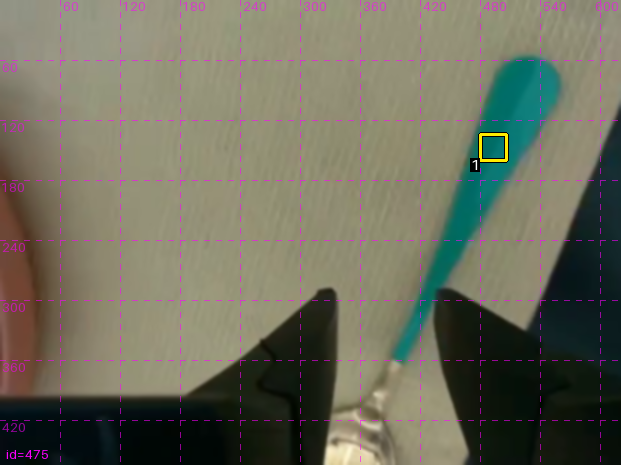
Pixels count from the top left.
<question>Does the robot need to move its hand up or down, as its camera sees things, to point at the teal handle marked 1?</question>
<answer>Up, toward the teal handle marked 1.</answer>
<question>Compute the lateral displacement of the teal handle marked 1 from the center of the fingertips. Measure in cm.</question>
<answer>Close to 3.7 cm right.</answer>
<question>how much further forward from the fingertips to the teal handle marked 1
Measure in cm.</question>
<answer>About 4.6 cm, forward only.</answer>
